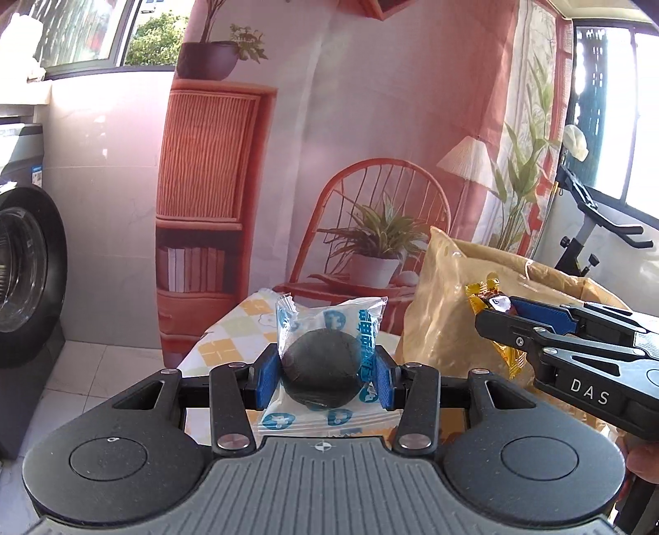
**Could you work out the distance between the dark round cake at [321, 366] and the yellow checked cloth at [231, 333]? Reply in plain English.**
Straight-line distance, the dark round cake at [321, 366] to the yellow checked cloth at [231, 333]: 35.3 cm.

**please estimate depth for the yellow checked cloth at [231, 333]
Answer in a sentence.**
The depth at the yellow checked cloth at [231, 333] is 45.8 cm.

**The chair at [313, 227] — depth? Answer in a sentence.**
Looking through the camera, the chair at [313, 227] is about 68.5 cm away.

**The dark round cake at [321, 366] closer than the tan plastic bag at [441, 313]? Answer yes or no.**
Yes.

**Distance from the chair at [313, 227] to the tan plastic bag at [441, 313]? Answer in a sentence.**
The Euclidean distance from the tan plastic bag at [441, 313] to the chair at [313, 227] measures 46.6 cm.

